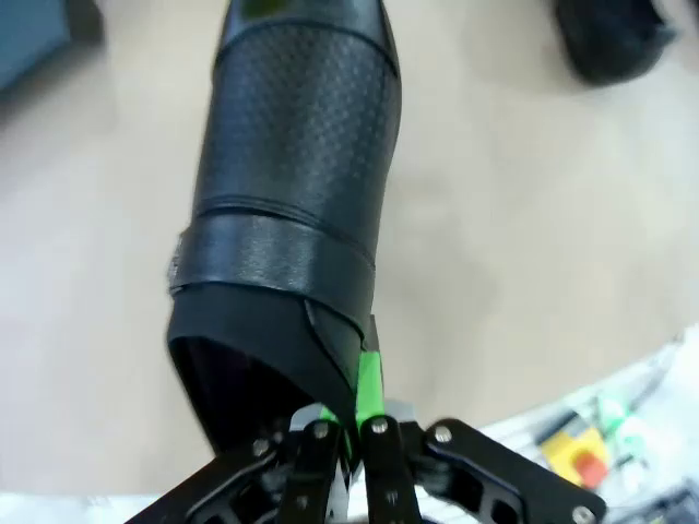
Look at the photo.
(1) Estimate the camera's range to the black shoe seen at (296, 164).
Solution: about 4.3 in
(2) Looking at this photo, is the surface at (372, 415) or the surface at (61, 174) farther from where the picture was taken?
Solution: the surface at (61, 174)
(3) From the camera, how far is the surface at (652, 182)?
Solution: about 11.1 in
